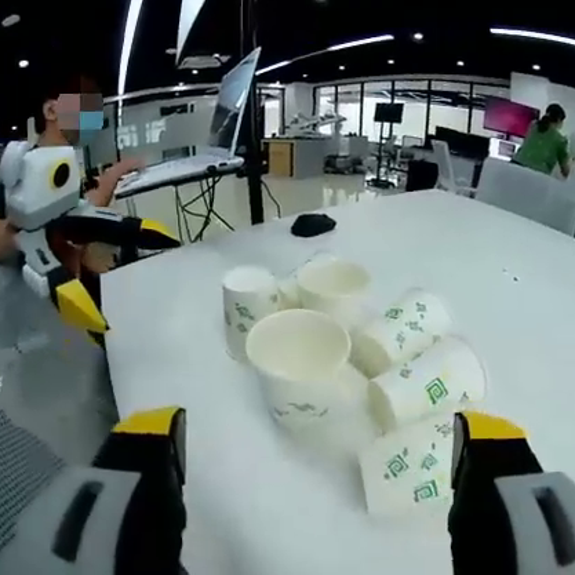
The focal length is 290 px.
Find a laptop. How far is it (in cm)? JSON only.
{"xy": [164, 174], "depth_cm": 52.6}
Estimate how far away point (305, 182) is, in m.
4.643
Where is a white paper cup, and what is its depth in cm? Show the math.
Position in the image: (298, 348)
Edges: (263, 382), (351, 345)
Apparent span = sqrt((351 - 263)^2 + (382 - 345)^2) = 95 px
True span: about 6.5 cm
Distance from the camera = focal length * true span / apparent span = 290 * 6.5 / 95 = 19.8 cm
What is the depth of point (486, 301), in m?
0.394
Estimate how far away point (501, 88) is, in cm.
361.5
